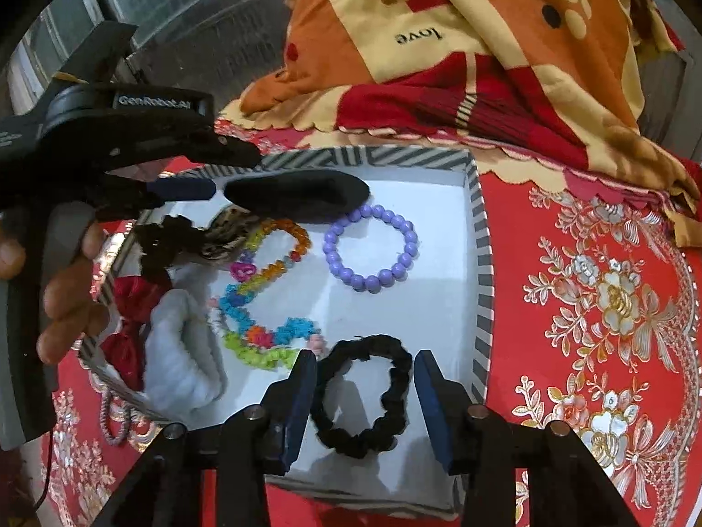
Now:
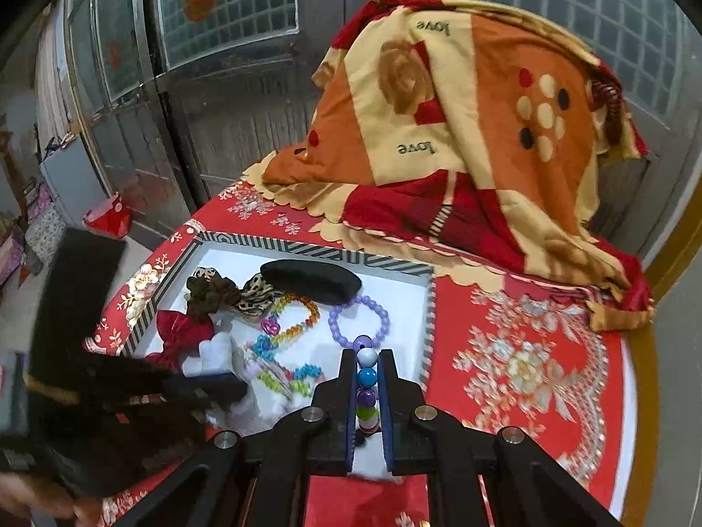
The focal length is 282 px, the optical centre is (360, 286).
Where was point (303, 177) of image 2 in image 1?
[285, 95]
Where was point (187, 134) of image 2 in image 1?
hidden
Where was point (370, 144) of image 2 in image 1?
[360, 41]
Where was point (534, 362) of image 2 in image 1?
[627, 288]
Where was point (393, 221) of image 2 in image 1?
[405, 115]
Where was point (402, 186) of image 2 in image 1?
[410, 78]
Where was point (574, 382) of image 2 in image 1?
[671, 315]
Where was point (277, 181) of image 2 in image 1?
[256, 107]
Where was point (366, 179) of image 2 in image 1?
[362, 79]
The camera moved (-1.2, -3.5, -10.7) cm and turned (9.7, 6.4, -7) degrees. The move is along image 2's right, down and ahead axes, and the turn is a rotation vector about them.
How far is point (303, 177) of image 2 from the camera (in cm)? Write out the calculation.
Same point in image 1: (285, 95)
Lens distortion: too large to triangulate
Depth by eye: about 45.5 cm
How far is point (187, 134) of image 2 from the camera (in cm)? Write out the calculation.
Same point in image 1: hidden, so can't triangulate
Depth by eye: about 84.8 cm
